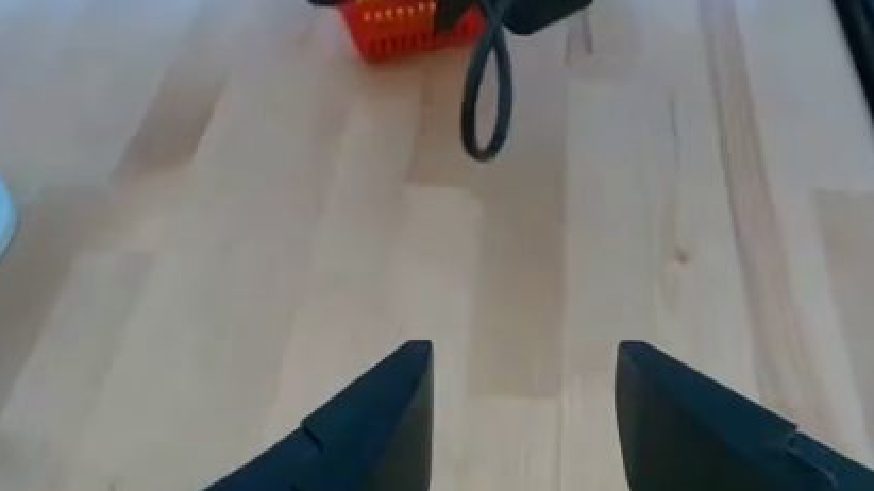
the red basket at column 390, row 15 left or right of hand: Left.
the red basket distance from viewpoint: 0.447 m.
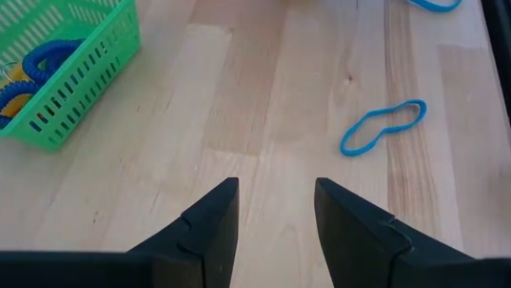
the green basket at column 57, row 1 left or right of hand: Left.
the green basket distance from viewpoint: 0.289 m.
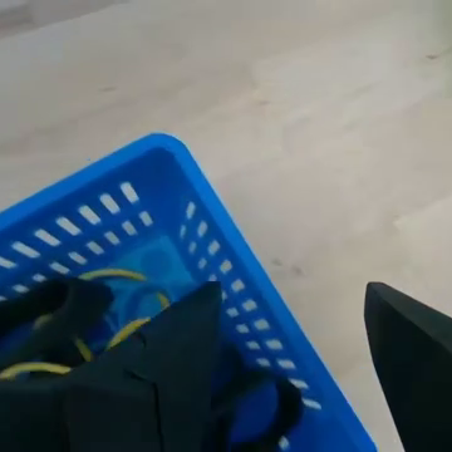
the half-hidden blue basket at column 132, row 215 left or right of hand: Left.
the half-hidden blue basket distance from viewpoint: 0.141 m.
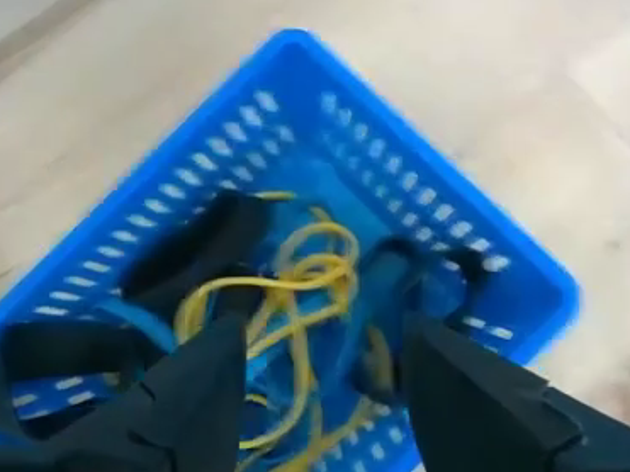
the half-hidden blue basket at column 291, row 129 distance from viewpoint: 0.199 m.
